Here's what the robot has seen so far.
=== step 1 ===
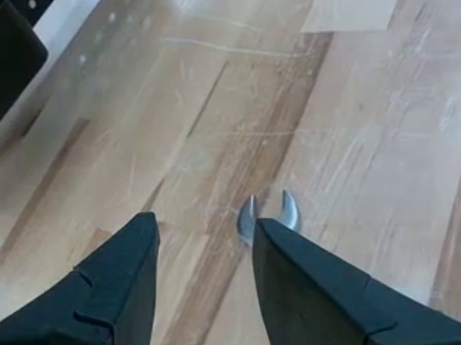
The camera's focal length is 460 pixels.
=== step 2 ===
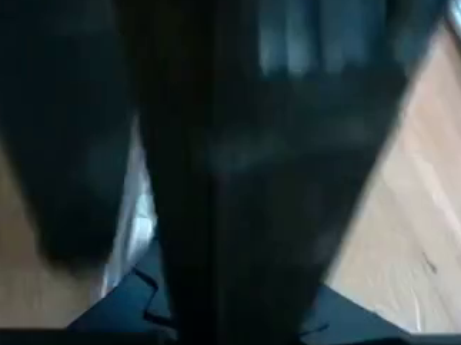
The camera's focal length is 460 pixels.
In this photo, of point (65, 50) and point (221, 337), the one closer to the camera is point (221, 337).
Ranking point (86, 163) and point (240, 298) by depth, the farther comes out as point (86, 163).
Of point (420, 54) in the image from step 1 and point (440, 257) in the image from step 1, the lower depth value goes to point (440, 257) in the image from step 1.
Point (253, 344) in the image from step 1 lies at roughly 6.9 inches from the camera.
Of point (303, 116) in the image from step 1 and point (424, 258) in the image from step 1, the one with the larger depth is point (303, 116) in the image from step 1.
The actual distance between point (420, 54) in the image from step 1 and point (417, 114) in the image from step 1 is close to 1.3 inches.
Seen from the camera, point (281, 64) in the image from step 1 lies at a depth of 9.7 inches.
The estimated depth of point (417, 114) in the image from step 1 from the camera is 7.9 inches.
